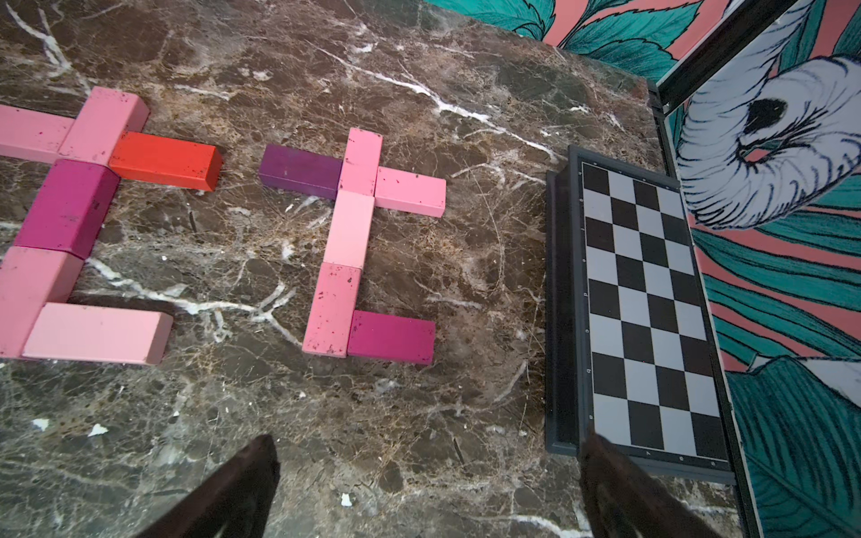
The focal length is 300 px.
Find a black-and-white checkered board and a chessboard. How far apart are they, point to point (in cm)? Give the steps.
Black-and-white checkered board: pixel (656, 411), depth ~ 22.1 cm
Chessboard: pixel (635, 379), depth ~ 22.4 cm
Offset across the image ~ 2.4 cm
Depth offset = 22.4 - 22.1 = 0.3 cm
Distance = sqrt(offset across the image**2 + depth offset**2) = sqrt(2.4**2 + 0.3**2) = 2.4 cm
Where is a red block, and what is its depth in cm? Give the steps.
Location: (154, 159)
Opposite edges: (161, 183), (169, 138)
Apparent size = sqrt((169 - 161)**2 + (183 - 138)**2) = 46 px
Physical size ~ 3.2 cm
Depth = focal length * physical size / apparent size = 300 * 3.2 / 46 = 20.9 cm
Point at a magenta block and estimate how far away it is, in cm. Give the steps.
Location: (384, 337)
Opposite edges: (350, 332), (433, 342)
Apparent size = sqrt((433 - 350)**2 + (342 - 332)**2) = 84 px
Physical size ~ 6.0 cm
Depth = focal length * physical size / apparent size = 300 * 6.0 / 84 = 21.4 cm
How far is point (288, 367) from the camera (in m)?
0.208
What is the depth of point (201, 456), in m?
0.182
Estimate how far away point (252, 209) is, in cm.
23.5
